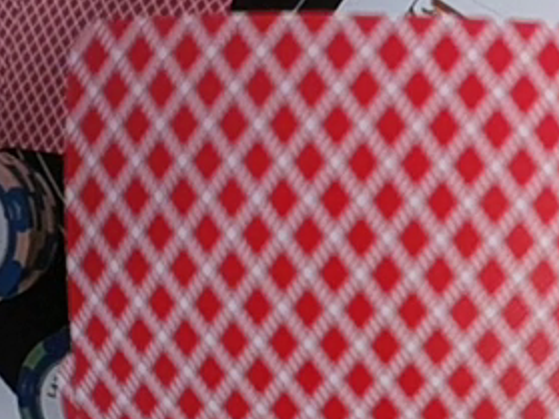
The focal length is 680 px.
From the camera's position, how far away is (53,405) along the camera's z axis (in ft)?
0.544

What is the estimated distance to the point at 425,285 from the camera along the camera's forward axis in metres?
0.048

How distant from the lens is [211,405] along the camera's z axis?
0.171 feet

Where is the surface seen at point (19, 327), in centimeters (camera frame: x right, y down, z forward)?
(-7.7, 3.3, 18.8)

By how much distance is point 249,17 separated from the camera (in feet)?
0.157

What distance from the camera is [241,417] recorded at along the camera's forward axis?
2.04 inches

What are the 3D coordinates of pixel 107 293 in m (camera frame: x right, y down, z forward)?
(-0.014, 0.006, 0.052)

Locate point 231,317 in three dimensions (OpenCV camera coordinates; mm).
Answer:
(-4, 8, 50)

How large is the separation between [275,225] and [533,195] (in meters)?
0.019

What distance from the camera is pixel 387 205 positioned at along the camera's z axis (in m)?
0.047

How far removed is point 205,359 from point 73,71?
0.024 metres

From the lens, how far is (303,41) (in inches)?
1.85

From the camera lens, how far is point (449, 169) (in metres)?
0.046

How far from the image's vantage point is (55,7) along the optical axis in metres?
0.183
